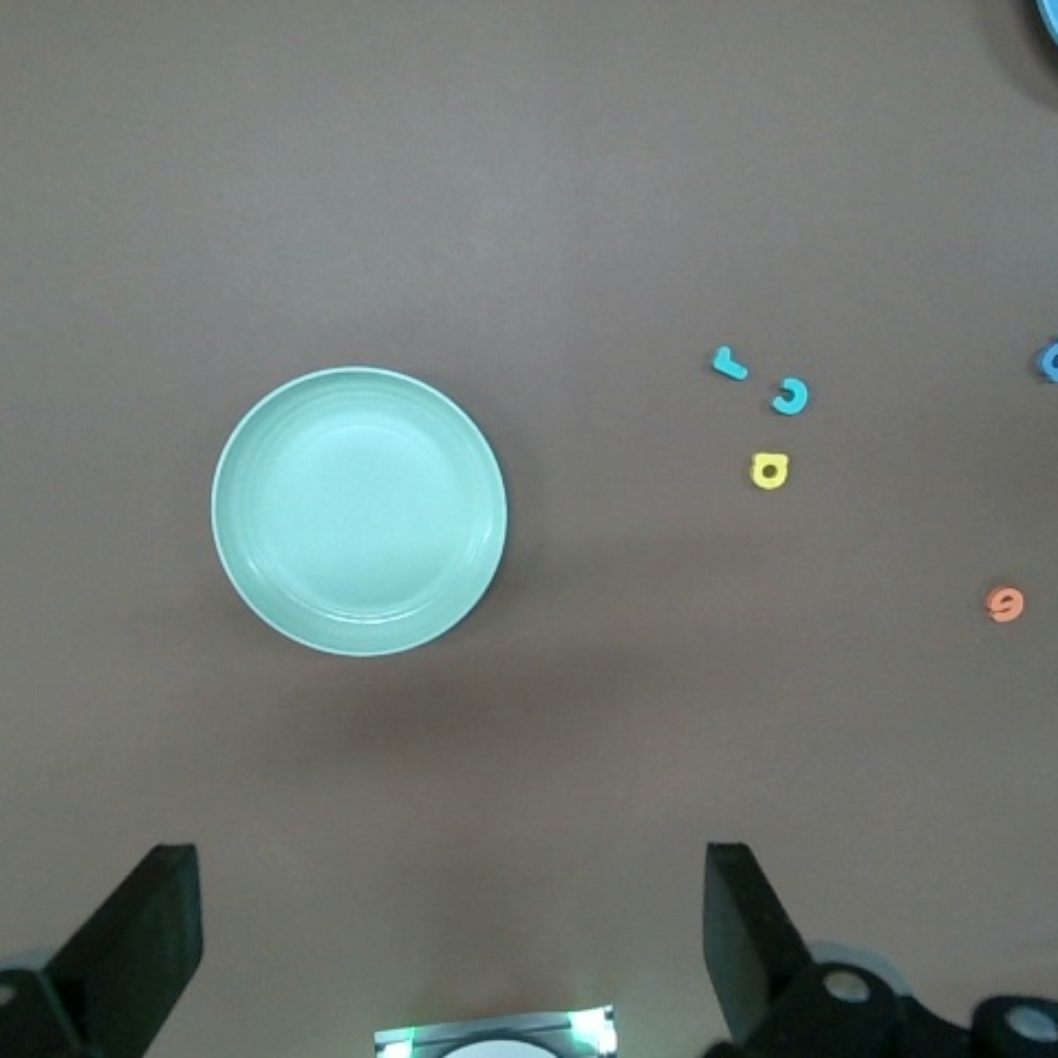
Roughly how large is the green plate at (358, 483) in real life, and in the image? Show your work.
Physical size ≈ 19.9 cm
Edges: (255, 407), (464, 616)
Size in the image = sqrt((464 - 255)^2 + (616 - 407)^2) = 296 px
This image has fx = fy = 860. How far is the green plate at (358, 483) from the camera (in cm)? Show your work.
Depth = focal length * physical size / size in the image = 860 * 19.9 / 296 = 57.8 cm
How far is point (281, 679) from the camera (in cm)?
62.3
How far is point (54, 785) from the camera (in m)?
0.629
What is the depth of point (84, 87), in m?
0.541
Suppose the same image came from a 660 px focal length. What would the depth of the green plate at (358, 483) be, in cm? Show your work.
Depth = focal length * physical size / size in the image = 660 * 19.9 / 296 = 44.4 cm
